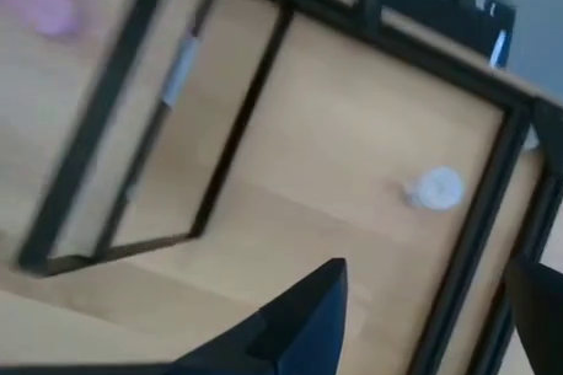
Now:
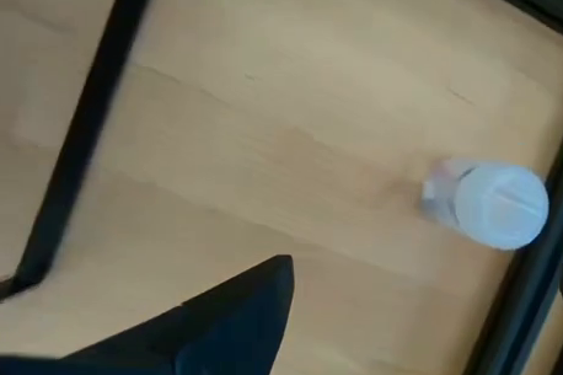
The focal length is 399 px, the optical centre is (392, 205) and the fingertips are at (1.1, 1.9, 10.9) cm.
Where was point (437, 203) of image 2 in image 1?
[411, 195]
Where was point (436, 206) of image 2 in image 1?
[411, 196]
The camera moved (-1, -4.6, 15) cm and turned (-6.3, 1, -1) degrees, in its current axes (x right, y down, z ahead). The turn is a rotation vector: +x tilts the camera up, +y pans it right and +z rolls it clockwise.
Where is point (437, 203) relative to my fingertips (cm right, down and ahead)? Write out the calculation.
In image 1: (411, 195)
Lens distortion: small
With the camera's turn undone = (411, 195) rotated by (6.3, -1, 1) degrees = (405, 151)
Shift in y = 151 − 203 = -52 px
Pixels from centre = 151 − 205 = -54 px
Depth = (focal length × move down − pixels from centre × move ahead) ÷ shift = (399 × (-4.6) − (-54) × 15) ÷ (-52) = (-1835.4 − (-810)) ÷ (-52) = -1025.4 ÷ (-52) = 19.7 cm
Right of the camera = (x − centre x) × depth ÷ focal length = (437 − 392) × 19.7 ÷ 399 = 2.2 cm
Down from the camera = (y − centre y) × depth ÷ focal length = (203 − 205) × 19.7 ÷ 399 = -0.1 cm
Offset = (right, down, depth) − fingertips = (2.2, -0.1, 19.7) − (1.1, 1.9, 10.9) = (1.1, -2.0, 8.8) cm
Between the fingers? no
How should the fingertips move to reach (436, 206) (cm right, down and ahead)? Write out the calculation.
In image 1: (411, 196)
Lens distortion: small
With the camera's turn undone = (411, 196) rotated by (6.3, -1, 1) degrees = (405, 152)
Shift in y = 152 − 206 = -54 px
Pixels from centre = 152 − 205 = -53 px
Depth = (focal length × move down − pixels from centre × move ahead) ÷ shift = (399 × (-4.6) − (-53) × 15) ÷ (-54) = (-1835.4 − (-795)) ÷ (-54) = -1040.4 ÷ (-54) = 19.3 cm
Right of the camera = (x − centre x) × depth ÷ focal length = (436 − 392) × 19.3 ÷ 399 = 2.1 cm
Down from the camera = (y − centre y) × depth ÷ focal length = (206 − 205) × 19.3 ÷ 399 = 0.0 cm
Offset = (right, down, depth) − fingertips = (2.1, 0.0, 19.3) − (1.1, 1.9, 10.9) = (1.0, -1.9, 8.4) cm
Between the fingers? no
